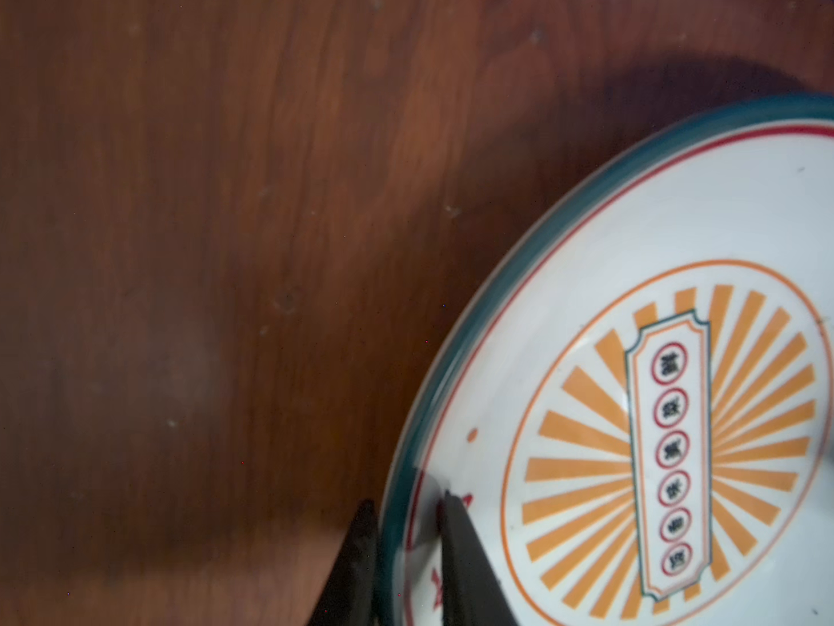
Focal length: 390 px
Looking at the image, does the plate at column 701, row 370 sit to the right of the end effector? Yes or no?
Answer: yes
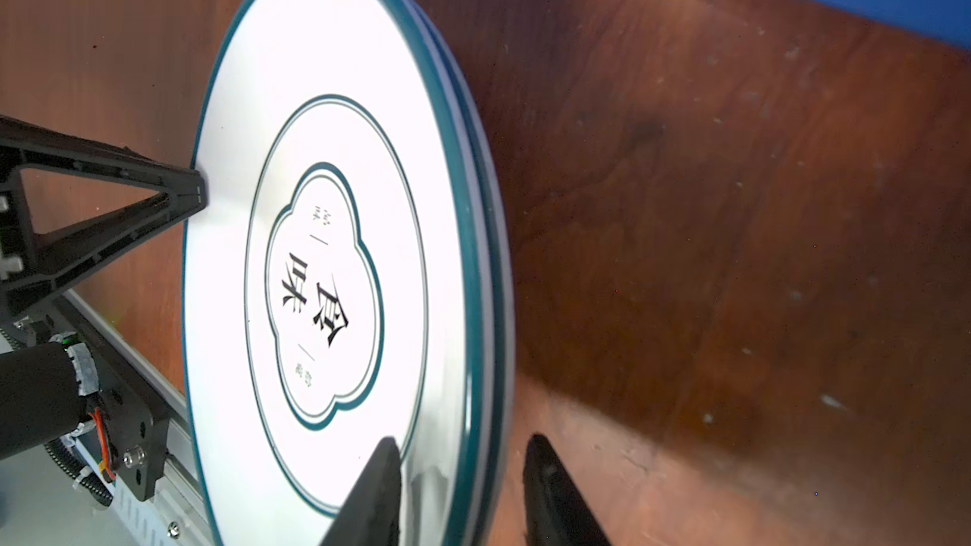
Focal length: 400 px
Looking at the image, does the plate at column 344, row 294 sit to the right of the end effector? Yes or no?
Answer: no
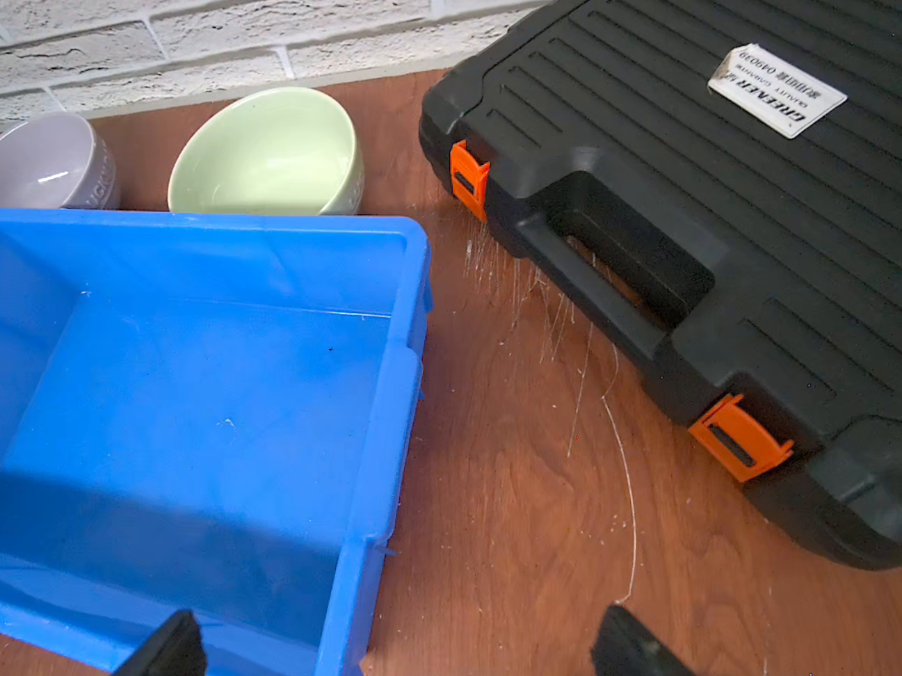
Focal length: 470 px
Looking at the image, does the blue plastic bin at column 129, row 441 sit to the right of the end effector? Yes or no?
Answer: no
